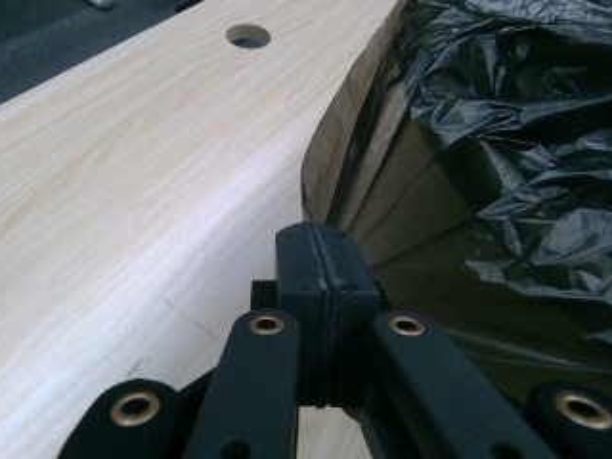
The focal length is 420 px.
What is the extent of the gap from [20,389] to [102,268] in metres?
0.08

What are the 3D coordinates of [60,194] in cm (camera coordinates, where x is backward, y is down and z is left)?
(-29.4, -2.7, 18.4)

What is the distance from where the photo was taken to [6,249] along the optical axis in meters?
0.26

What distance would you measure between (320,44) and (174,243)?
0.29 m

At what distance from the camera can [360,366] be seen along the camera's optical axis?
0.08m

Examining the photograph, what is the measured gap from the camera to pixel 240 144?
0.35 meters

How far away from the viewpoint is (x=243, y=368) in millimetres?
61

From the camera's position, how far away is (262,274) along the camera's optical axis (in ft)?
0.94

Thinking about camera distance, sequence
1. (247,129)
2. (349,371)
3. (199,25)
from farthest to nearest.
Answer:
(199,25) > (247,129) > (349,371)

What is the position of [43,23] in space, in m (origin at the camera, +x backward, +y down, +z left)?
(-1.418, -0.749, 0.956)

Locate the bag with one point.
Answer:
[538,163]

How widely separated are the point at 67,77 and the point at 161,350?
0.926 ft

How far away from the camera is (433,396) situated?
57mm

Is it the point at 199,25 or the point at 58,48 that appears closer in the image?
the point at 199,25

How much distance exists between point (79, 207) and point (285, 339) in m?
0.28

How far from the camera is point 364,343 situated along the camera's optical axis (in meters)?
0.08

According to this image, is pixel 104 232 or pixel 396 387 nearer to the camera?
pixel 396 387

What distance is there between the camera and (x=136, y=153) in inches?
12.94
